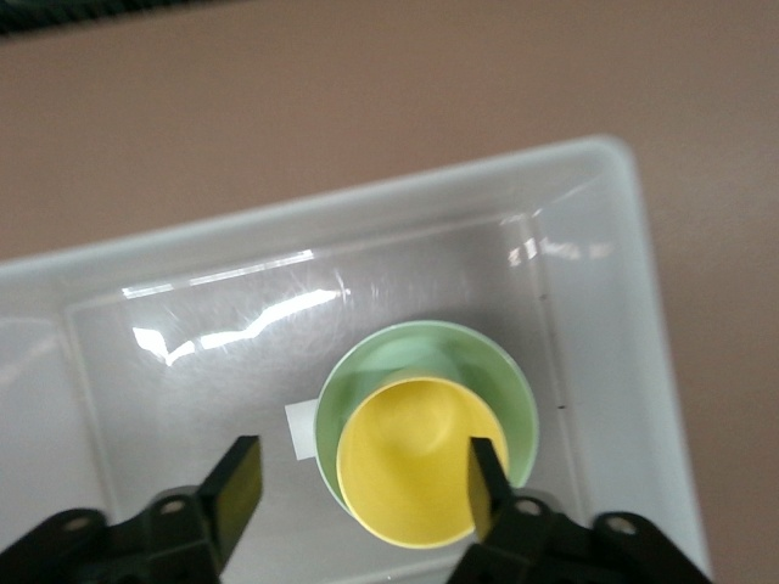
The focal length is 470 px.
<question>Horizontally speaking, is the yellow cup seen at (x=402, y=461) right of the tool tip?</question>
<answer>Yes</answer>
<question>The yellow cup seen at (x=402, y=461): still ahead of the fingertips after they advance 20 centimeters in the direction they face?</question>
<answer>No</answer>
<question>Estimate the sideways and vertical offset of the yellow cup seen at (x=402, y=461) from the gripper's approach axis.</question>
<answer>1.5 centimeters to the right and 4.2 centimeters down</answer>
